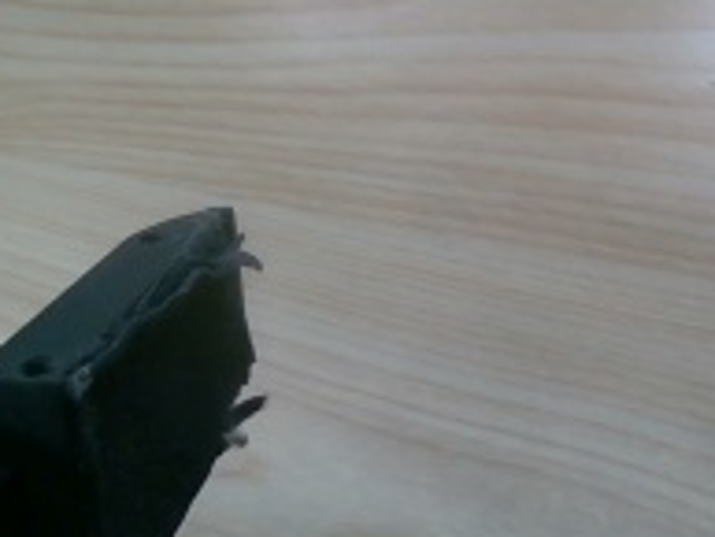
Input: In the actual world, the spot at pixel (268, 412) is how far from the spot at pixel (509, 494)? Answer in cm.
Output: 4.1
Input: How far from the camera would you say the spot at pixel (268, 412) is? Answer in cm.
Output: 13.5
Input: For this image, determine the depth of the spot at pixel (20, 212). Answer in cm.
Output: 17.6
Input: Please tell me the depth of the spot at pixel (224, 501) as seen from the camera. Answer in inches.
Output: 5.0
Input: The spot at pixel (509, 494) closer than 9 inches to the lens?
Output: Yes
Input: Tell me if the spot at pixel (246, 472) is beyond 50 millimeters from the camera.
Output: Yes
